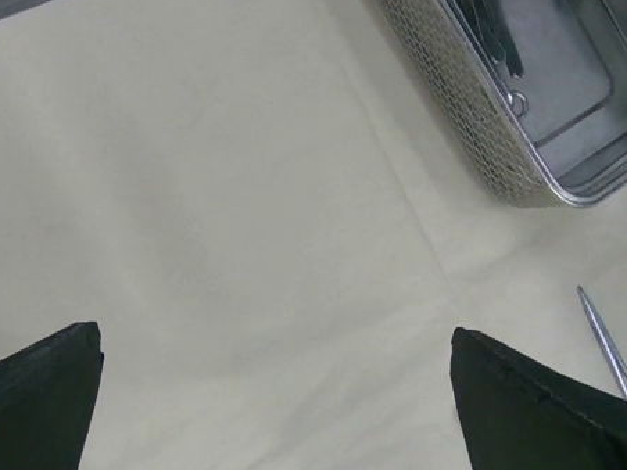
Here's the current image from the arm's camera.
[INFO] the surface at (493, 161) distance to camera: 15 in
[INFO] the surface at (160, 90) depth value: 14 in
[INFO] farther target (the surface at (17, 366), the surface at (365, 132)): the surface at (365, 132)
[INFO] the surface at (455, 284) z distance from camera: 16 in
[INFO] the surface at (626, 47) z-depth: 17 in
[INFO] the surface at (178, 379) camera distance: 13 in
